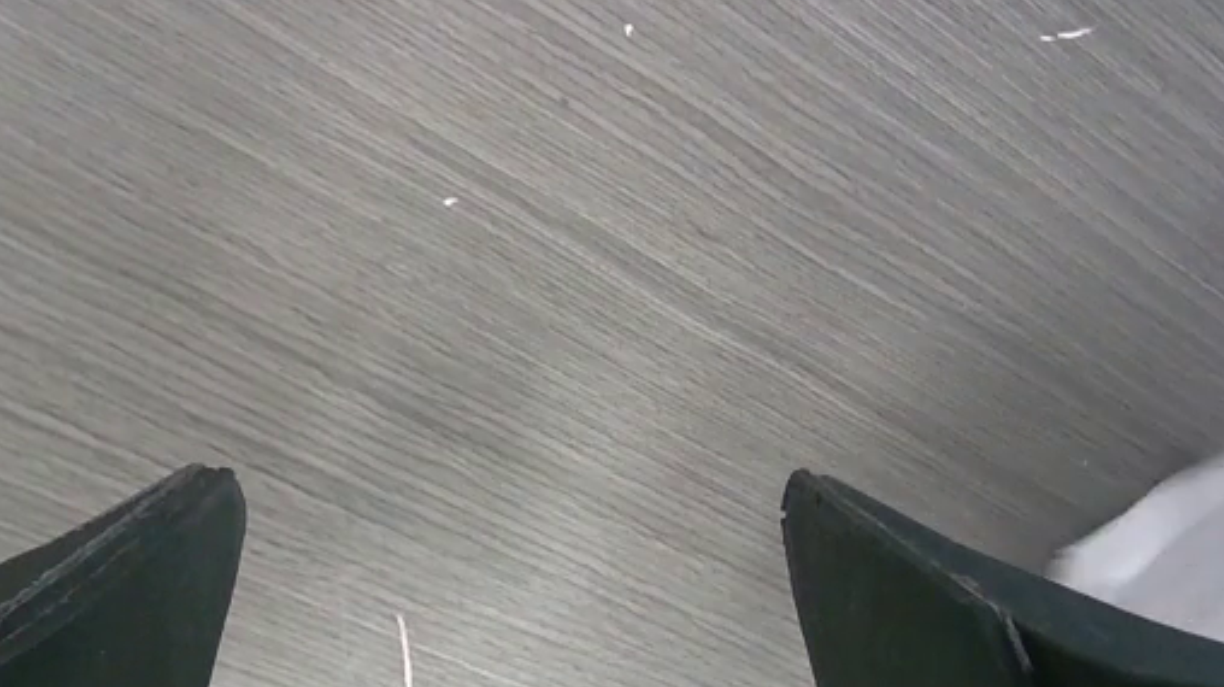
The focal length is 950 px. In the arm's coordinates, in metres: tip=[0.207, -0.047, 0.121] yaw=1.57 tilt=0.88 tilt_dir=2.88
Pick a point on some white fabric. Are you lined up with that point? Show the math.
White fabric: pixel (1201, 558)
Where the gripper would land if lowered vertically: (393, 430)
Offset right in the picture ≈ 0.298 m
Offset up in the picture ≈ -0.057 m
Picture right, in the arm's axes = (cos(yaw), sin(yaw)) = (cos(1.57), sin(1.57)) = (0.001, 1.000)
Picture up, in the arm's axes = (-sin(yaw), cos(yaw)) = (-1.000, 0.001)
Move = offset right × picture right + offset up × picture up = 0.298 × (0.001, 1.000) + (-0.057) × (-1.000, 0.001) = (0.057, 0.298) m
Target = tip + move = (0.207, -0.047) + (0.057, 0.298) = (0.264, 0.251) m
Distance to move = √(0.057² + 0.298²) = 0.303 m
Lined up (within 0.02 m)? 0.303 ≥ 0.02, so no
